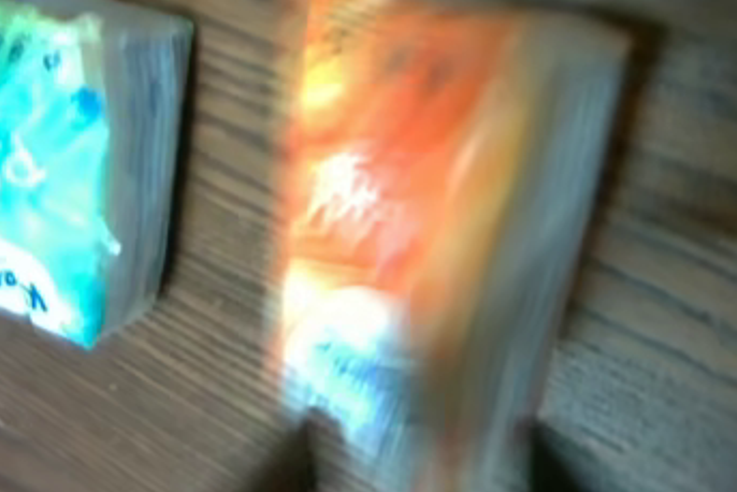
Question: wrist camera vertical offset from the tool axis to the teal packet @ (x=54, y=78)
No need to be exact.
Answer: 36 mm up.

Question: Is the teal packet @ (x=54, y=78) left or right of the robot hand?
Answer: Left.

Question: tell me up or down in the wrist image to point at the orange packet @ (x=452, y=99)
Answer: Up.

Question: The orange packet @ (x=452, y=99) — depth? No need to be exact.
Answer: Around 94 mm.

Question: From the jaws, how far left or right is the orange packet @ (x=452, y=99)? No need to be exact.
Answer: 2 mm right.

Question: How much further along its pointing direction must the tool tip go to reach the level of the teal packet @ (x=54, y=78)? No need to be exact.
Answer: Around 58 mm.

